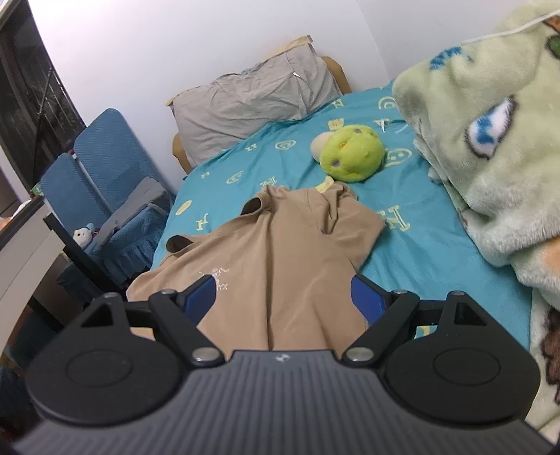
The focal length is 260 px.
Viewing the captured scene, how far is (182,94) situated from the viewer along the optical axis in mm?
965

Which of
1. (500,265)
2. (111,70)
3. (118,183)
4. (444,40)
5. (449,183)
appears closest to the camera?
(500,265)

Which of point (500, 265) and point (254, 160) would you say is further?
point (254, 160)

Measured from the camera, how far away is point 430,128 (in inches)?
10.10

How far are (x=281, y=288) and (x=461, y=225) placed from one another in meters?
0.26

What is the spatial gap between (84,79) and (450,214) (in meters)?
1.61

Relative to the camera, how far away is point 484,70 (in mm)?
173

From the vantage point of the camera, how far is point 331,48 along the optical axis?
100.7 cm

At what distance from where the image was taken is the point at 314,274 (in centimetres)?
32.5

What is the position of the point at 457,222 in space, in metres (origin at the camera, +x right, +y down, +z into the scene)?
(0.244, -0.004, 0.305)

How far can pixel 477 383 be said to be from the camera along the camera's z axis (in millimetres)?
38

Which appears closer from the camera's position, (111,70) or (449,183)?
(449,183)

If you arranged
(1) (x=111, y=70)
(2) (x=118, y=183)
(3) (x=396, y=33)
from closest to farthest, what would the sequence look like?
(3) (x=396, y=33)
(1) (x=111, y=70)
(2) (x=118, y=183)

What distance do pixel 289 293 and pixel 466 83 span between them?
326mm

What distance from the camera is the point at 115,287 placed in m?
0.83

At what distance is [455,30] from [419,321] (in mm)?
883

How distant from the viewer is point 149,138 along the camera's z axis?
1177 millimetres

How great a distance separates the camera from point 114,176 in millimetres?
1199

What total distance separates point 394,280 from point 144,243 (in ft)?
3.34

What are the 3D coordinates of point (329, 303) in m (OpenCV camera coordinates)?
(0.055, 0.085, 0.283)

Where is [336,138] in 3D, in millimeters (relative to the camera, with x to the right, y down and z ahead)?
(110, -172, 484)

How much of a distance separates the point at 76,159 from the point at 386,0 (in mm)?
1750
